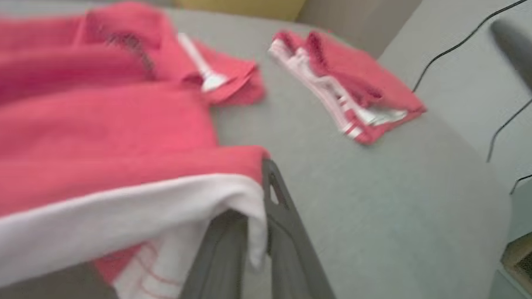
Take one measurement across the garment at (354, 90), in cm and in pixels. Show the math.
True size ≈ 16.8 cm
Endpoints: (295, 33), (393, 128)
Size in the image = √((393 - 295)² + (128 - 33)²) = 136 px
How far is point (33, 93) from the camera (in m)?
0.152
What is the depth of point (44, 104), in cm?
13.9
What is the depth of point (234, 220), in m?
0.079
